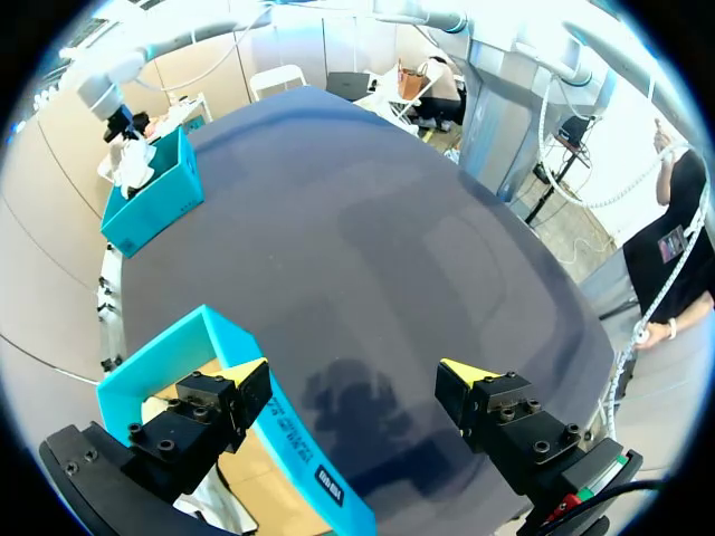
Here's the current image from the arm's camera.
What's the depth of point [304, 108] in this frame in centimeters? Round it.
77 cm.
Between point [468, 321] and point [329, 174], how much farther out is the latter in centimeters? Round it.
17 cm.
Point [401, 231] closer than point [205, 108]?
Yes.
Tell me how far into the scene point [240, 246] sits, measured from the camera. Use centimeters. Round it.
45 cm.
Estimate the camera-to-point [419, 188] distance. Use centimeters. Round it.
52 cm.
